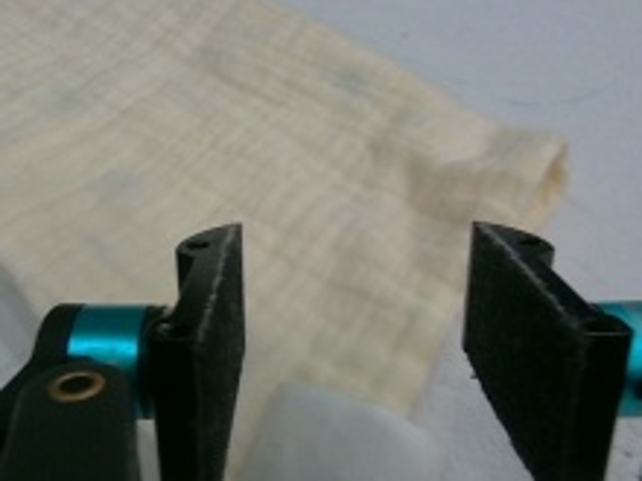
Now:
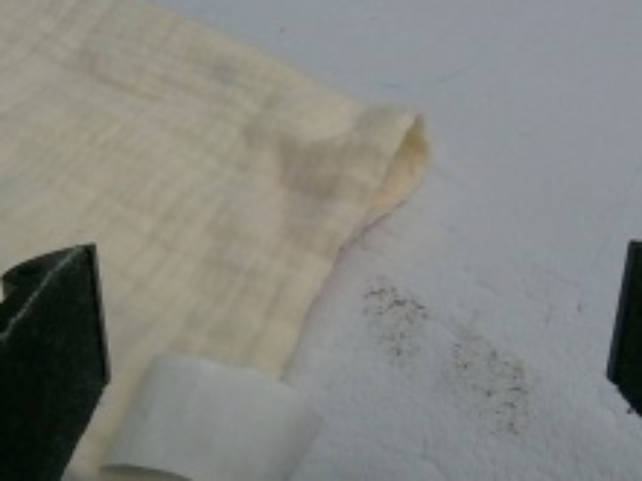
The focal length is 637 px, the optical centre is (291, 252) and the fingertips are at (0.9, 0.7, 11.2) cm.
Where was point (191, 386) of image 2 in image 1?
[322, 418]
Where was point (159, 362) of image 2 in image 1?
[285, 389]
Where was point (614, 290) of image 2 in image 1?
out of view
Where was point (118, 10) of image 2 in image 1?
[242, 7]
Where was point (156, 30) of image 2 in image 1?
[281, 31]
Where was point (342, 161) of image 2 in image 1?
[479, 188]
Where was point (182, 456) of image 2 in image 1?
out of view
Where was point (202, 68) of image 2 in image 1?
[329, 75]
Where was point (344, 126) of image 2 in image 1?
[477, 148]
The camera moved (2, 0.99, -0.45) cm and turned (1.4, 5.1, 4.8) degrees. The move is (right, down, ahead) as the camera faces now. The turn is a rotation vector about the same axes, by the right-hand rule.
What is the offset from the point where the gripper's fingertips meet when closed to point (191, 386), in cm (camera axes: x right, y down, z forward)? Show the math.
In image 1: (322, 418)
Lens distortion: small
With the camera's turn undone = (322, 418) rotated by (-1.4, -5.1, -4.8) degrees = (280, 434)
Shift in x = 280 − 191 = 89 px
Pixels from centre = 280 − 291 = -11 px
Depth = (focal length × move right − pixels from centre × move ahead) / shift = (637 × 2 − (-11) × (-0.45)) / 89 = (1274 − 4.95) / 89 = 1269.05 / 89 = 14.3 cm
Right of the camera = (x − centre x) × depth / focal length = (191 − 291) × 14.3 / 637 = -2.2 cm
Down from the camera = (y − centre y) × depth / focal length = (386 − 252) × 14.3 / 637 = 3.0 cm
Offset = (right, down, depth) − fingertips = (-2.2, 3.0, 14.3) − (0.9, 0.7, 11.2) = (-3.1, 2.3, 3.1) cm
Is that point where the fingertips would close? no
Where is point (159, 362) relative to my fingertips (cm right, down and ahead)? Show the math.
In image 1: (285, 389)
Lens distortion: small
With the camera's turn undone = (285, 389) rotated by (-1.4, -5.1, -4.8) degrees = (240, 408)
Shift in x = 240 − 159 = 81 px
Pixels from centre = 240 − 291 = -51 px
Depth = (focal length × move right − pixels from centre × move ahead) / shift = (637 × 2 − (-51) × (-0.45)) / 81 = (1274 − 22.95) / 81 = 1251.05 / 81 = 15.4 cm
Right of the camera = (x − centre x) × depth / focal length = (159 − 291) × 15.4 / 637 = -3.2 cm
Down from the camera = (y − centre y) × depth / focal length = (362 − 252) × 15.4 / 637 = 2.7 cm
Offset = (right, down, depth) − fingertips = (-3.2, 2.7, 15.4) − (0.9, 0.7, 11.2) = (-4.1, 2.0, 4.2) cm
Is that point where the fingertips would close? no
